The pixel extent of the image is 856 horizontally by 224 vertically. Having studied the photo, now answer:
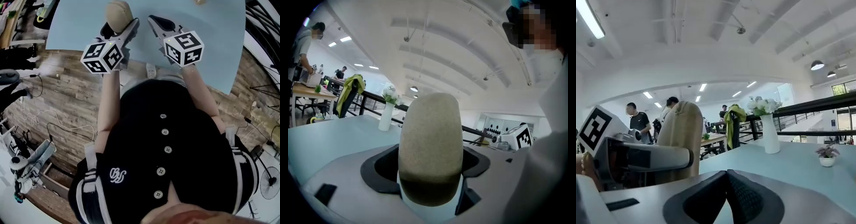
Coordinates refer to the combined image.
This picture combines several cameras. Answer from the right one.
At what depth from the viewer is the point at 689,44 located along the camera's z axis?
2.703m

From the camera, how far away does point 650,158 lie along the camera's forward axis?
107 millimetres

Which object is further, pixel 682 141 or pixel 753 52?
pixel 753 52

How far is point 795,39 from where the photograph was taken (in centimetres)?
269.9

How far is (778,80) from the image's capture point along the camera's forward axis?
12.418ft

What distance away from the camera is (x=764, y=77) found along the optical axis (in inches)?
134.38

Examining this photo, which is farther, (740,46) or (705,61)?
(740,46)

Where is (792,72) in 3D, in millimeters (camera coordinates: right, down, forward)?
(3689, -2022, 3971)

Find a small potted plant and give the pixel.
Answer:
(826,156)

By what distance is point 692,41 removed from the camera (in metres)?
2.711

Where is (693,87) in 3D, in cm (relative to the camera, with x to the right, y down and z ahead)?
(-112.9, -120.7, 489.8)

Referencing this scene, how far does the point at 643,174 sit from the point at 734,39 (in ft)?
12.819

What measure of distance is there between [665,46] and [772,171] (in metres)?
3.427

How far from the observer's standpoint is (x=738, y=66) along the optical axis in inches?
120.41

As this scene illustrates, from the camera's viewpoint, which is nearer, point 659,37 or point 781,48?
point 659,37

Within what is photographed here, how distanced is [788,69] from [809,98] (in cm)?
230.3

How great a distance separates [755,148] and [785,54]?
508.6 centimetres

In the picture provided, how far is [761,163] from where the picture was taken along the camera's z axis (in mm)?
449
